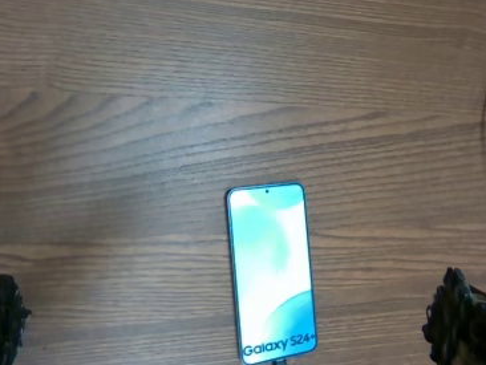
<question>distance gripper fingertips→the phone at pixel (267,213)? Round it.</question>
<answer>approx. 30 centimeters</answer>
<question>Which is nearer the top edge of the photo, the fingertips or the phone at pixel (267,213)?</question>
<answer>the phone at pixel (267,213)</answer>
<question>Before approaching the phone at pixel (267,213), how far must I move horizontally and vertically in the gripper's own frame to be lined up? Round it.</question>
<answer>3 centimeters right; 16 centimeters down</answer>
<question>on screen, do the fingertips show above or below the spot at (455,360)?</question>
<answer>above</answer>
